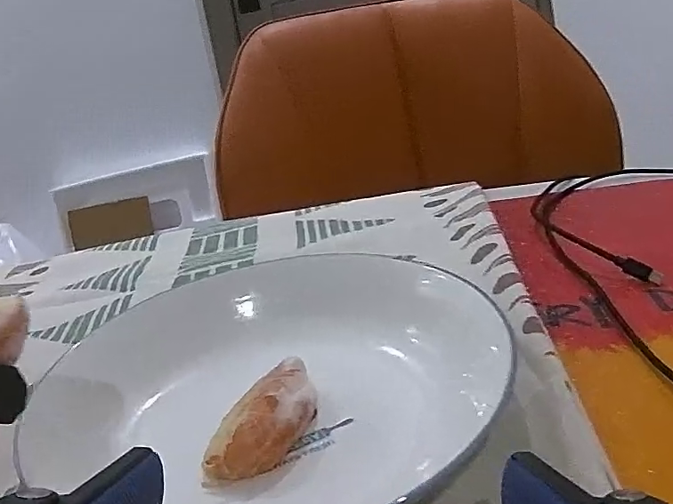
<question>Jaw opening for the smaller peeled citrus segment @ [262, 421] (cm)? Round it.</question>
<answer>3 centimeters.</answer>
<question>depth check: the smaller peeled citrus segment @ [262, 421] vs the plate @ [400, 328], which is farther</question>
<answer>The plate.</answer>
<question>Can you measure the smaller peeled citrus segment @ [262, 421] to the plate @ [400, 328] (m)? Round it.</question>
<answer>0.08 meters.</answer>
